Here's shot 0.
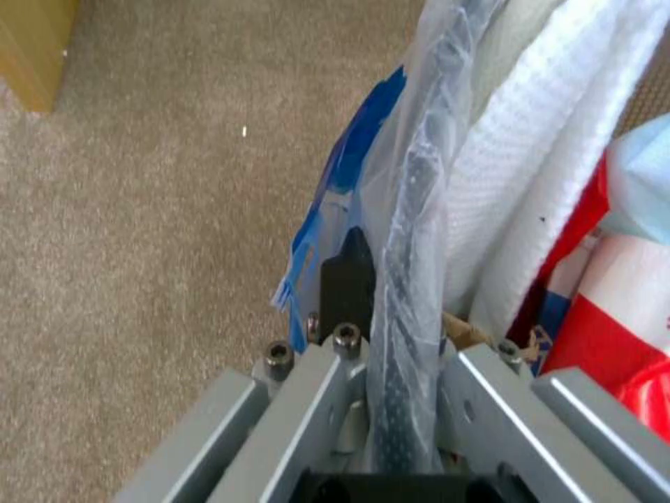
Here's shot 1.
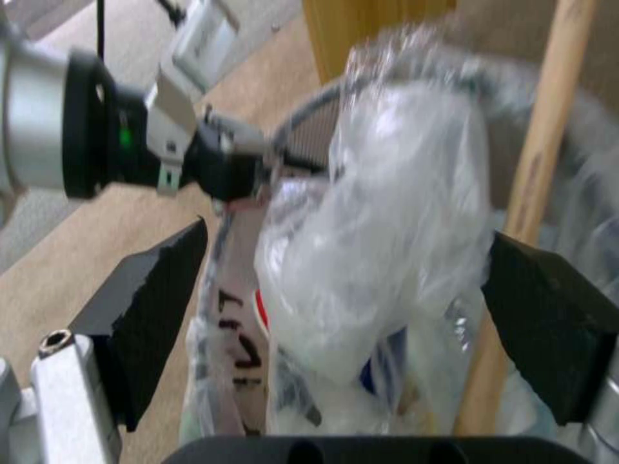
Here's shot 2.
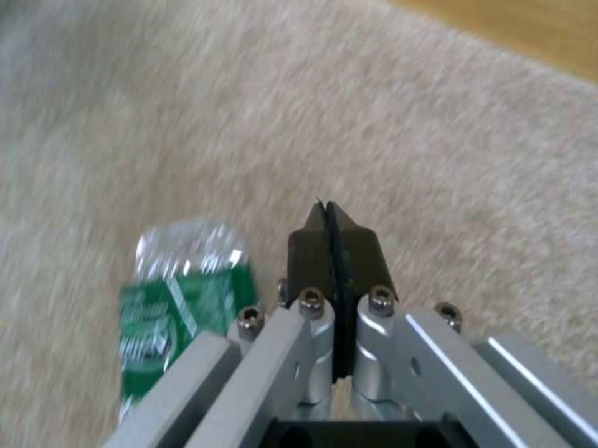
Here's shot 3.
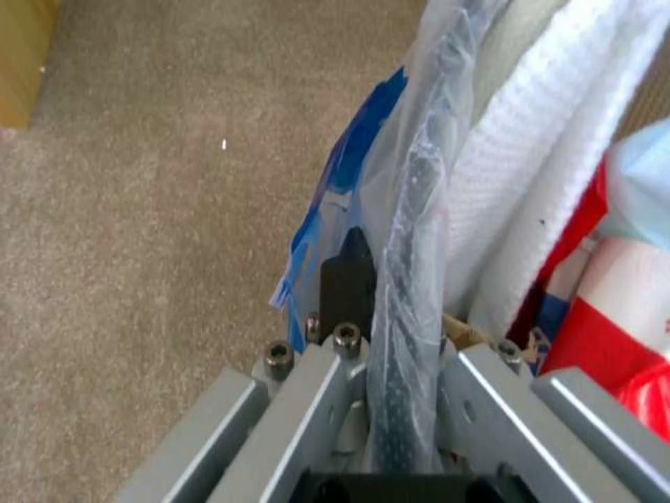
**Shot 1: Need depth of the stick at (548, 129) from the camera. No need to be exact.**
about 131 millimeters

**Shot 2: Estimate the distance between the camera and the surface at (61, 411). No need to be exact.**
about 185 millimeters

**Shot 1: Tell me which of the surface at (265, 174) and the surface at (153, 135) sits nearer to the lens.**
the surface at (153, 135)

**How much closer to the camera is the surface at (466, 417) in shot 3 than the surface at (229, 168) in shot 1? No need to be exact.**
100 millimeters

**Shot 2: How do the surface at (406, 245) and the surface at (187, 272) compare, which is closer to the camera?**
the surface at (187, 272)

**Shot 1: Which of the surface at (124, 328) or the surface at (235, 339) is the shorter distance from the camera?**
the surface at (124, 328)

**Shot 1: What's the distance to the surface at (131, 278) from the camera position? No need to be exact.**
about 86 millimeters

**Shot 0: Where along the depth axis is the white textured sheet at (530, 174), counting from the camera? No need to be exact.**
about 117 millimeters

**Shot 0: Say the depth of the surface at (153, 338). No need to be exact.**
about 340 millimeters

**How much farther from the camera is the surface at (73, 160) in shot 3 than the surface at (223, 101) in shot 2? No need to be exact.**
107 millimeters

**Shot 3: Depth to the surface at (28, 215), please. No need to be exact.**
about 359 millimeters

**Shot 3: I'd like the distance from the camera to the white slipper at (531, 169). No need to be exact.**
about 114 millimeters

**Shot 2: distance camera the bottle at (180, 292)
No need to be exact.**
about 198 millimeters

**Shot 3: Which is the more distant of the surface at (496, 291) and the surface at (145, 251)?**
the surface at (145, 251)

